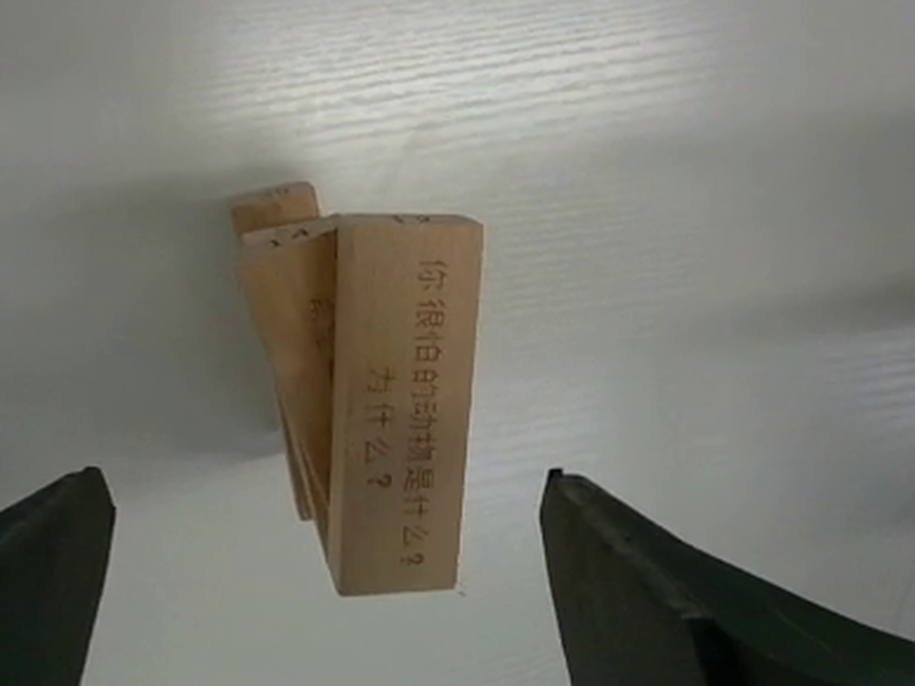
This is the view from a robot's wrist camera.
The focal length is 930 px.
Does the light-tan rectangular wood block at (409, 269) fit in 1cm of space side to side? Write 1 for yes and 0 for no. 0
